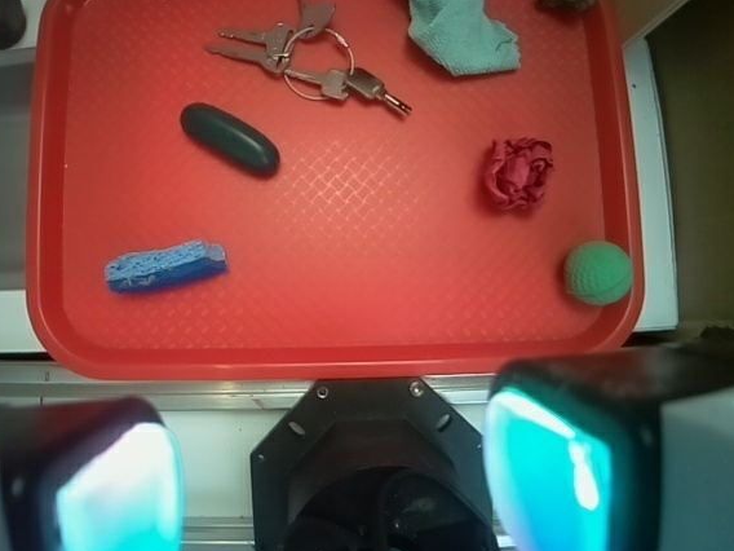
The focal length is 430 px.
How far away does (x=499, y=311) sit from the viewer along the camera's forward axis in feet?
0.95

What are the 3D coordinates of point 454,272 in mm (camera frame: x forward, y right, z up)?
(288, 58, 2)

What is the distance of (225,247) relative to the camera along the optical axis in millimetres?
274

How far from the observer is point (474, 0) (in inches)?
10.82

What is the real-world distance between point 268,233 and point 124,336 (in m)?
0.12

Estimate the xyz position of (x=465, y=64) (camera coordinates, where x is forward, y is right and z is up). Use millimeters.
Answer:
(282, 66, 140)

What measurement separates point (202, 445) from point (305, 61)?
26.5cm

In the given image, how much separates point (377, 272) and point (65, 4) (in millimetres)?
289

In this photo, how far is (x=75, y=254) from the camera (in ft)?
0.87

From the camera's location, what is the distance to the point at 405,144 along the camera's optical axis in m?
0.29

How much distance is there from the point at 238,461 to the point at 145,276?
132 millimetres

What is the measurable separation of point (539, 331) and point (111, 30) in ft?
1.19

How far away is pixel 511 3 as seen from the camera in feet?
0.98

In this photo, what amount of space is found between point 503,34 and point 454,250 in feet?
0.50

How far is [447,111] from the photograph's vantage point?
29.2 centimetres

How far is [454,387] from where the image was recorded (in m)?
0.28

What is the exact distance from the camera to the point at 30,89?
0.28m

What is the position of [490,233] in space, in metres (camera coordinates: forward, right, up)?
(0.291, 0.083, 0.028)
